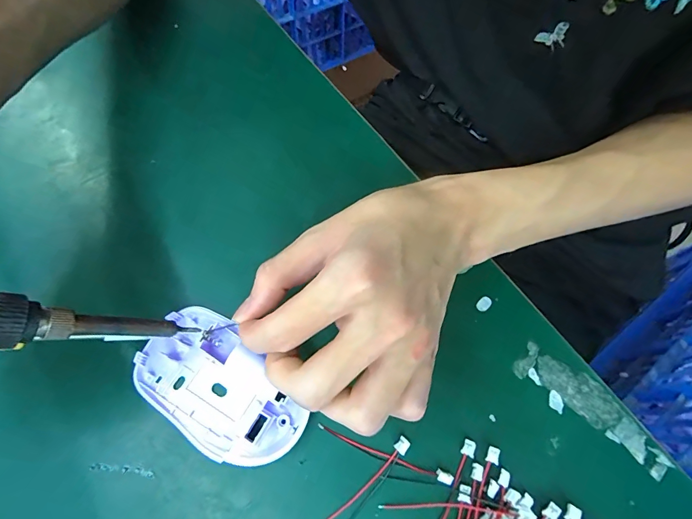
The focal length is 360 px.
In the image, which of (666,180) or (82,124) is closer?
(666,180)

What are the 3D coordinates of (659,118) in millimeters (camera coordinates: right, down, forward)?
(194, -87, 226)

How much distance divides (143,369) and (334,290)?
0.127 m

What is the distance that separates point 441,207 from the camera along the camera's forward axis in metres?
0.191

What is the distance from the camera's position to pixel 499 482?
0.181m

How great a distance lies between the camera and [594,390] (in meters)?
0.203

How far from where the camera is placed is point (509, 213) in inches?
8.00

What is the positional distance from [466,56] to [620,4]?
0.097 m

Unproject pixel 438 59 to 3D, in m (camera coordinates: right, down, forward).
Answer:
(0.070, -0.151, 0.276)

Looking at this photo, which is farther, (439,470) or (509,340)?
(509,340)

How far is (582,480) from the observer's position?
184 millimetres

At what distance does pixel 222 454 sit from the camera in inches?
7.23

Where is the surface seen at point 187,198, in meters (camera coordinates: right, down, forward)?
(-0.110, -0.042, 0.253)

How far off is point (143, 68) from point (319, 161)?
0.589 ft

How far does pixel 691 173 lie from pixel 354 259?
22.5cm

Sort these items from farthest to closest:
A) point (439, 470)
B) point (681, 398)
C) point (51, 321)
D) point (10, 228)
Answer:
point (681, 398)
point (10, 228)
point (439, 470)
point (51, 321)

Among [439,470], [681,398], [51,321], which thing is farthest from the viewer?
[681,398]

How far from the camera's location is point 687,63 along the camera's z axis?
0.196 m

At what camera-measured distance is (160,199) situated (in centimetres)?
25.1

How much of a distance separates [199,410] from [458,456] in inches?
5.38

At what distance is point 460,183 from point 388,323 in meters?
0.100

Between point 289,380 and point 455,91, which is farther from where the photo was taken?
point 455,91

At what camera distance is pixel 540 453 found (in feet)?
0.627
